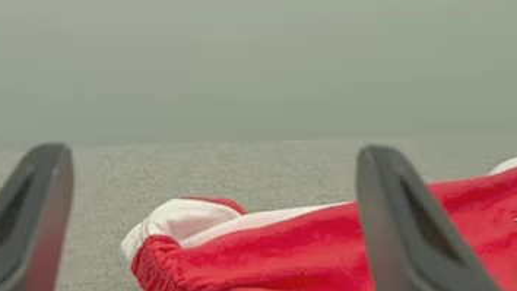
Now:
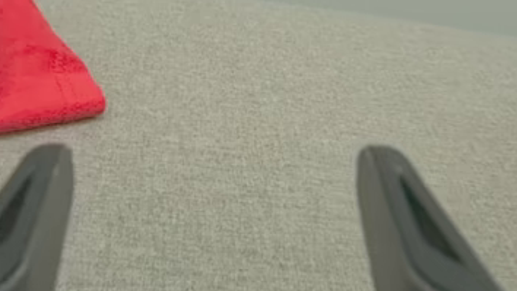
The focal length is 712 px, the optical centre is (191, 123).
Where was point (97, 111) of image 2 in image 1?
out of view
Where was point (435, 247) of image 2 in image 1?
on the gripper
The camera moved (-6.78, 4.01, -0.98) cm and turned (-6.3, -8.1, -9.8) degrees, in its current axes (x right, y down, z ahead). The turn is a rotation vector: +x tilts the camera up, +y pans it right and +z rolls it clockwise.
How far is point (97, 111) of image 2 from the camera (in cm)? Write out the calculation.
Same point in image 1: out of view, so can't triangulate
Depth by eye ≈ 28.3 cm
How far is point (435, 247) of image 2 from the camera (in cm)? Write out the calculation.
Same point in image 1: it moves with the camera, so can't triangulate
Depth by eye ≈ 8.2 cm
